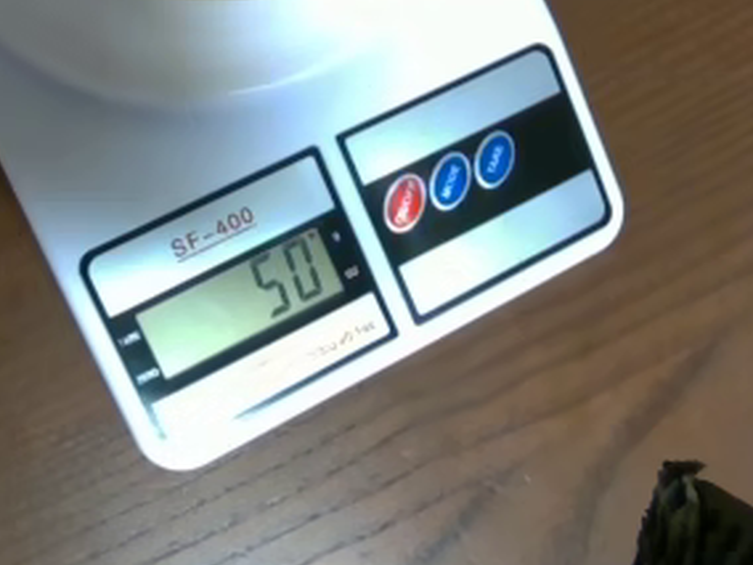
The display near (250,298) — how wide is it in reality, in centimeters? roughly 1.8 cm
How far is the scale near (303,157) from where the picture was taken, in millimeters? roughly 225 mm
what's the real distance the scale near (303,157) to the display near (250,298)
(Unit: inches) roughly 1.5 in
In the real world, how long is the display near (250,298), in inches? roughly 2.0 in
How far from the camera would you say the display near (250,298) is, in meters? roughly 0.223 m
